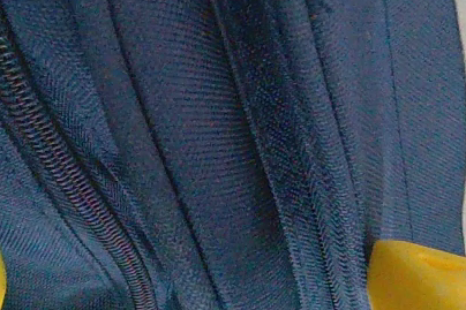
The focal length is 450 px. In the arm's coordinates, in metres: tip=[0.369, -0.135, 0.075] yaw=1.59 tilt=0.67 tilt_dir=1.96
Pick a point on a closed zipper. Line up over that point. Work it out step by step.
Closed zipper: pixel (35, 130)
Going straight down, the gripper lands at: (173, 257)
Error right in the image ≈ -0.023 m
Error up in the image ≈ 0.029 m
Image right, in the arm's axes = (cos(yaw), sin(yaw)) = (cos(1.59), sin(1.59)) = (-0.019, 1.000)
Image up, in the arm's axes = (-sin(yaw), cos(yaw)) = (-1.000, -0.019)
Move = error right × image right + error up × image up = -0.023 × (-0.019, 1.000) + 0.029 × (-1.000, -0.019) = (-0.029, -0.024) m
New position = tip + move = (0.369, -0.135) + (-0.029, -0.024) = (0.340, -0.159) m
Length of the move = √((-0.029)² + (-0.024)²) = 0.038 m
Lined up to begin with (within 0.02 m)? 0.038 ≥ 0.02, so no
